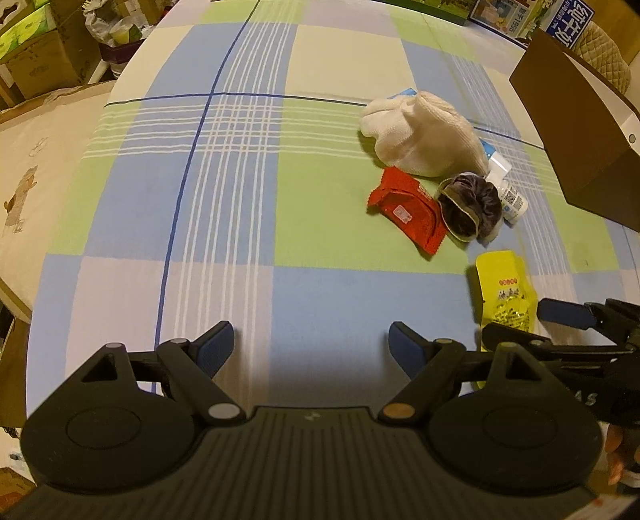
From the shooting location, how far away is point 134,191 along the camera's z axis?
0.664 ft

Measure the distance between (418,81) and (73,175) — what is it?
38.1 centimetres

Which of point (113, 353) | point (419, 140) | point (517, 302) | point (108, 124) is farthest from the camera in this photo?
point (108, 124)

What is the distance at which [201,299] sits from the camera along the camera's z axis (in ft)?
0.587

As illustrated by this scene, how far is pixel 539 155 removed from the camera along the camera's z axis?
0.283 metres

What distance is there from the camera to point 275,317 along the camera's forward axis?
0.180 metres

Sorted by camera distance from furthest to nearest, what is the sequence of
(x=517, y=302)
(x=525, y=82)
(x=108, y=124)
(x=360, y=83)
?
(x=525, y=82) → (x=360, y=83) → (x=108, y=124) → (x=517, y=302)

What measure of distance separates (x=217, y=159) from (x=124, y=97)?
15.8 cm

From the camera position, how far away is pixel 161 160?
0.708 ft

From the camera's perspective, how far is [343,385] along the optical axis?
0.168 metres

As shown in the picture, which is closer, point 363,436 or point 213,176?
point 363,436

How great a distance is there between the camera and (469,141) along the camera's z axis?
0.183m

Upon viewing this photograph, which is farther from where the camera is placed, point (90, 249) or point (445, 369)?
point (90, 249)

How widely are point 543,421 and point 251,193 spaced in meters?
0.211

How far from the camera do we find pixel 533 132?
30.1 cm

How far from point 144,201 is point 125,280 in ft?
0.208

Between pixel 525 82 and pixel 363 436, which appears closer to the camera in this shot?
pixel 363 436

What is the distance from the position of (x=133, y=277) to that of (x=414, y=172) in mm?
229

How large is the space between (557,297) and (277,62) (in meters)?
0.375

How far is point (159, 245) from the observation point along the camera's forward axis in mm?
189

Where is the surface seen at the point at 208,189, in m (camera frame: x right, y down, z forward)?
(-0.078, -0.048, 0.210)

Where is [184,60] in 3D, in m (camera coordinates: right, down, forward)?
(-0.149, -0.225, 0.269)

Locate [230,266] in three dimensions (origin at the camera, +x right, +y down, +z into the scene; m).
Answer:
(-0.053, 0.008, 0.190)
